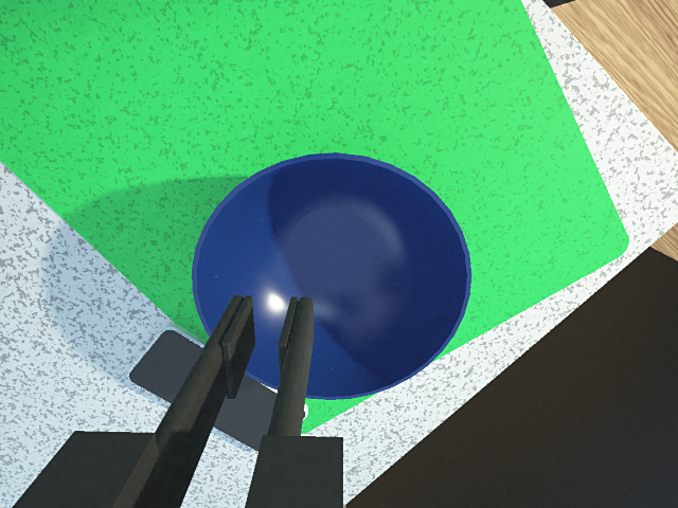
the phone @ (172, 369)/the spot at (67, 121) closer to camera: The spot at (67, 121).
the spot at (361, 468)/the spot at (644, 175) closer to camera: The spot at (644, 175).
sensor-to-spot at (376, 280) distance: 32.6 cm.
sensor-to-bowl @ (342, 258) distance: 32.0 cm.
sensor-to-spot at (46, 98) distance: 27.1 cm.
